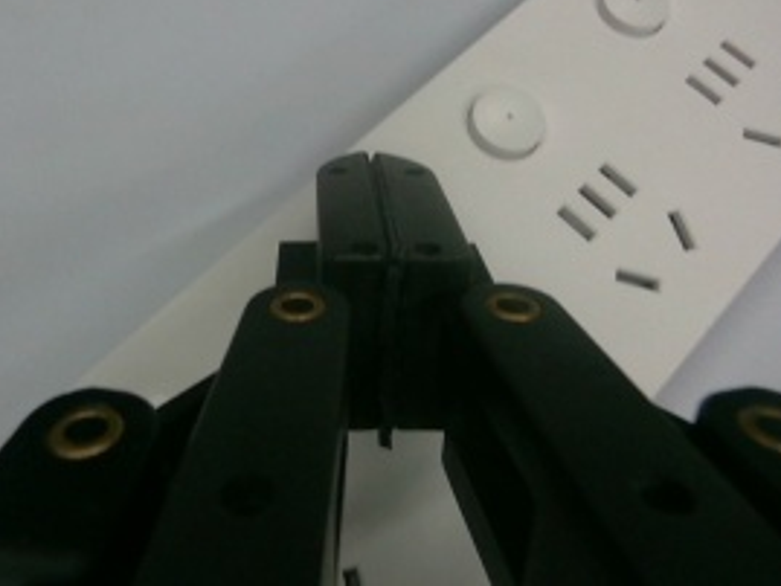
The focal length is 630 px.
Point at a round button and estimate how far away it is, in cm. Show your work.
Position in the image: (634, 4)
Edge pixels: (599, 5), (669, 5)
Size in pixels = 669 - 599 = 70 px
True size ≈ 1.5 cm
Depth = focal length × true size / size in pixels = 630 × 1.5 / 70 = 13.5 cm
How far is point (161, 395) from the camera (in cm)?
10.1
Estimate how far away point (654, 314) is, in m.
0.109
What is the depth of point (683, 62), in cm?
12.8
